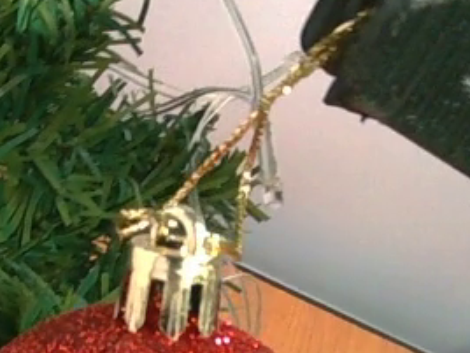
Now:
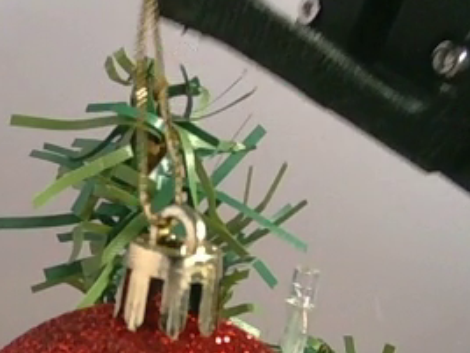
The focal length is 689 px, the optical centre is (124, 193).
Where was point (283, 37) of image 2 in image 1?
moved
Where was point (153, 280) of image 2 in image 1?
moved
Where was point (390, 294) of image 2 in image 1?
hidden
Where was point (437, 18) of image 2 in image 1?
moved
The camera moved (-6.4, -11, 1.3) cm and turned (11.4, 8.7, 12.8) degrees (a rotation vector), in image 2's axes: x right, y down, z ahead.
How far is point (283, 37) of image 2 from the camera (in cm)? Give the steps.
Same point in image 1: it moved, so can't triangulate
Depth ~ 12.1 cm
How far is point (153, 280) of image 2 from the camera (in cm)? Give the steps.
Same point in image 1: it moved, so can't triangulate
Depth ~ 6.9 cm
